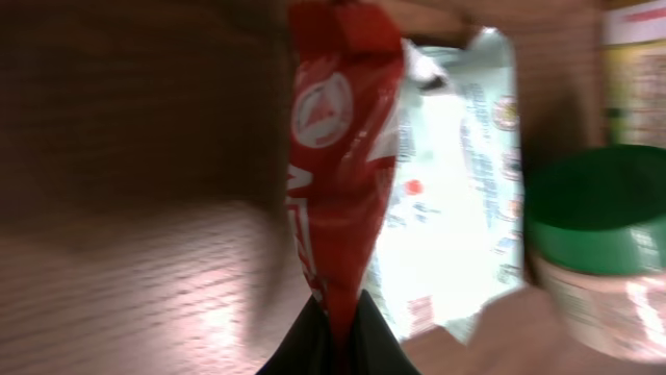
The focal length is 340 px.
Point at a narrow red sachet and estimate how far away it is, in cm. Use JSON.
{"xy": [346, 35], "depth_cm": 8.5}
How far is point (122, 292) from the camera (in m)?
0.112
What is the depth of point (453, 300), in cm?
14.4
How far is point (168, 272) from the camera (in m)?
0.117
